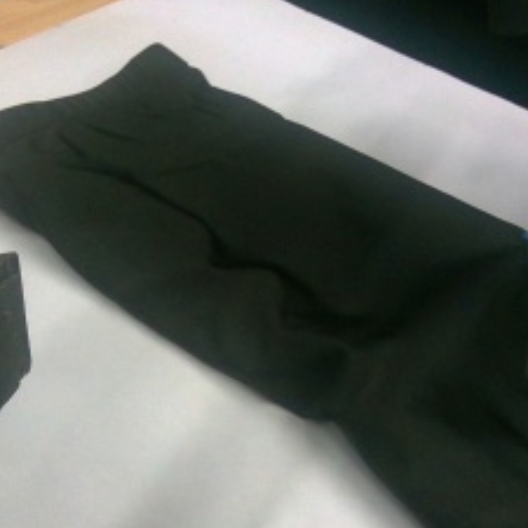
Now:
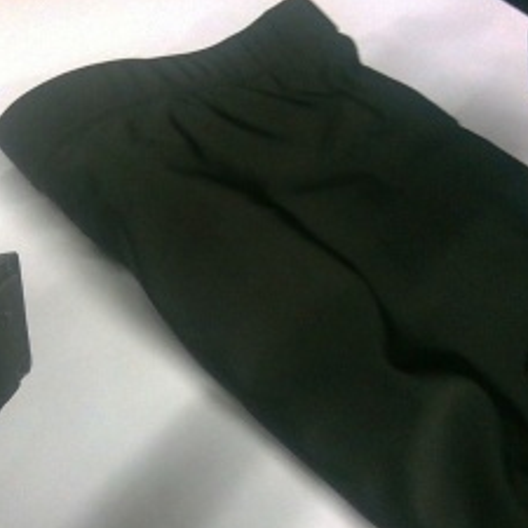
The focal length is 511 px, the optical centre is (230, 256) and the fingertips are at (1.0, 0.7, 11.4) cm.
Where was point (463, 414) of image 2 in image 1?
[257, 287]
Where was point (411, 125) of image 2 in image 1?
[247, 123]
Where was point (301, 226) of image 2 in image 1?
[159, 195]
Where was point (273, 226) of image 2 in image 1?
[135, 195]
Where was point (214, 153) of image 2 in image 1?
[94, 155]
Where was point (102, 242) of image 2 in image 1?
[22, 221]
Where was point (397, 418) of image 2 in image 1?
[216, 297]
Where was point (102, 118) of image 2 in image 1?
[14, 141]
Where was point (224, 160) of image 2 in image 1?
[101, 159]
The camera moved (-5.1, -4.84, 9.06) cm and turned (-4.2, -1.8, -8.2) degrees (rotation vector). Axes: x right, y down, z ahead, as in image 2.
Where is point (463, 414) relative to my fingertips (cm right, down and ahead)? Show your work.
In image 1: (257, 287)
Lens distortion: small
Corrected for the turn = (257, 287) rotated by (4.2, 1.8, 8.2) degrees = (271, 254)
Shift in x = 271 − 463 = -192 px
Pixels from centre = 271 − 230 = 41 px
Depth = (focal length × move right − pixels from centre × move ahead) ÷ shift = (511 × (-5.1) − 41 × 9.06) ÷ (-192) = (-2606.1 − 371.46) ÷ (-192) = -2977.56 ÷ (-192) = 15.5 cm
Right of the camera = (x − centre x) × depth ÷ focal length = (463 − 230) × 15.5 ÷ 511 = 7.1 cm
Down from the camera = (y − centre y) × depth ÷ focal length = (414 − 256) × 15.5 ÷ 511 = 4.8 cm
From the fingertips = (right, down, depth) − fingertips = (7.1, 4.8, 15.5) − (1.0, 0.7, 11.4) = (6.1, 4.1, 4.1) cm
Between the fingers? no
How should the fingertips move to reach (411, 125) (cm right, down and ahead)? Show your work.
In image 1: (247, 123)
Lens distortion: small
Corrected for the turn = (247, 123) rotated by (4.2, 1.8, 8.2) degrees = (286, 87)
Shift in x = 286 − 411 = -125 px
Pixels from centre = 286 − 230 = 56 px
Depth = (focal length × move right − pixels from centre × move ahead) ÷ shift = (511 × (-5.1) − 56 × 9.06) ÷ (-125) = (-2606.1 − 507.36) ÷ (-125) = -3113.46 ÷ (-125) = 24.9 cm
Right of the camera = (x − centre x) × depth ÷ focal length = (411 − 230) × 24.9 ÷ 511 = 8.8 cm
Down from the camera = (y − centre y) × depth ÷ focal length = (125 − 256) × 24.9 ÷ 511 = -6.4 cm
From the fingertips = (right, down, depth) − fingertips = (8.8, -6.4, 24.9) − (1.0, 0.7, 11.4) = (7.8, -7.1, 13.5) cm
Between the fingers? no
